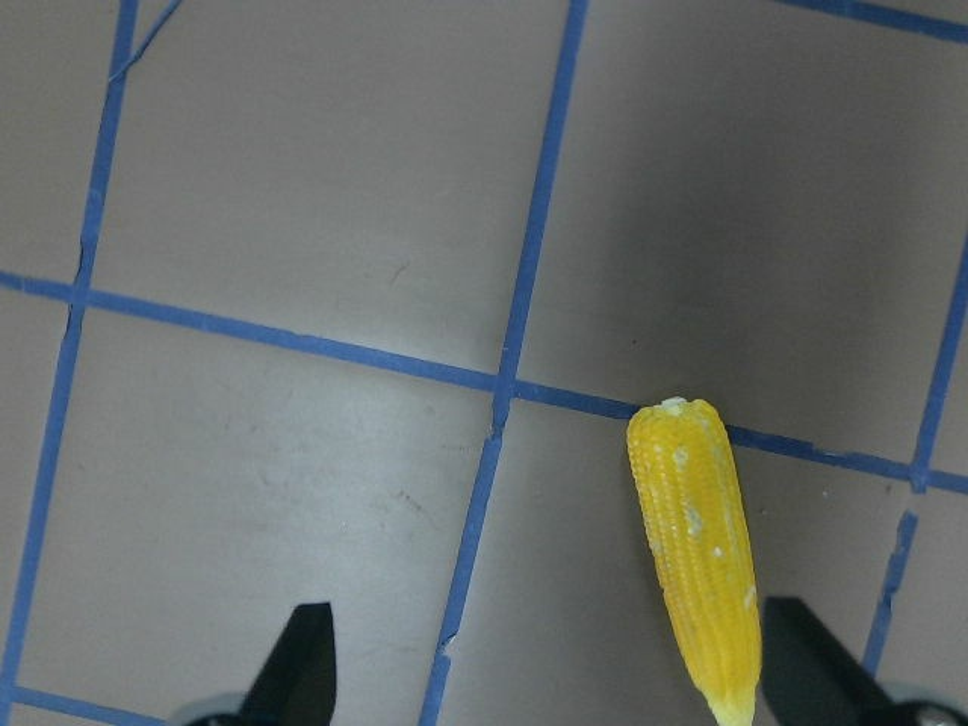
Sideways adjustment for the corn at (681, 454)? Answer: 8.1 centimeters right
Robot, how far forward along the gripper's pointing direction is the corn at (681, 454) from your fingertips? Answer: around 18.7 centimeters
